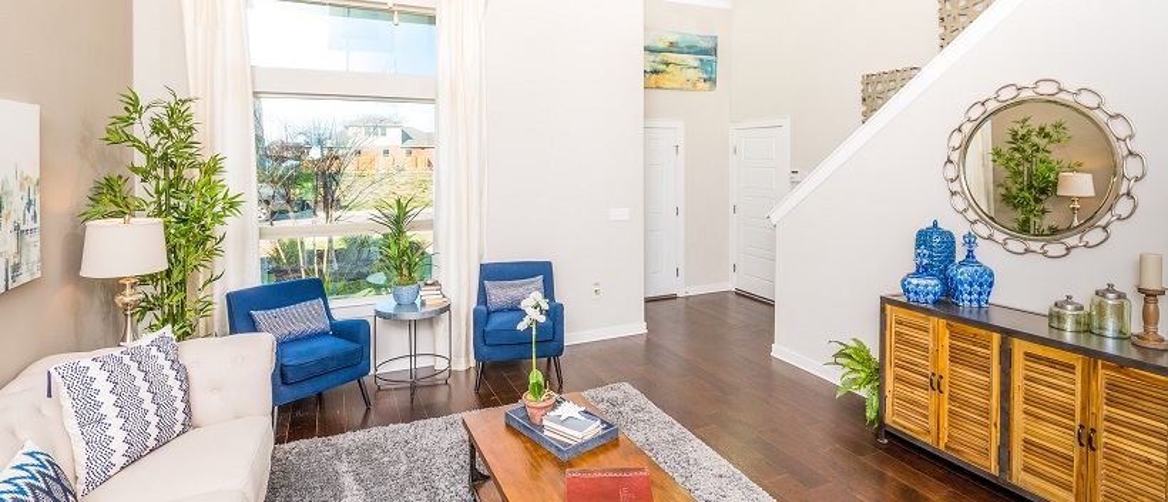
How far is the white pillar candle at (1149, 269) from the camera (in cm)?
268.9
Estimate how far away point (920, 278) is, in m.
3.553
